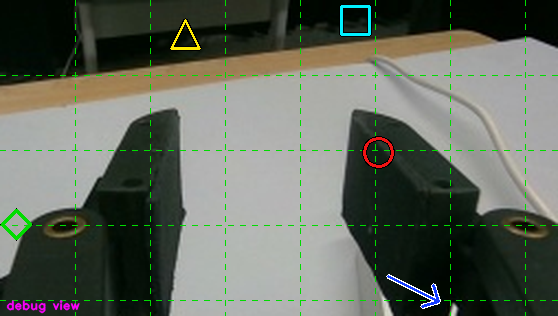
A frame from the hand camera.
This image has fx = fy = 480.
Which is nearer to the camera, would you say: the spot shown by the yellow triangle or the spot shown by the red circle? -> spot shown by the red circle
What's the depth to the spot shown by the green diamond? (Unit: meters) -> 0.28
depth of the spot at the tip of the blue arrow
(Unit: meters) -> 0.09
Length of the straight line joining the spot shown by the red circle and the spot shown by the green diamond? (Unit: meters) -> 0.26
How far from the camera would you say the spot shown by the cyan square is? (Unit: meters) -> 2.64
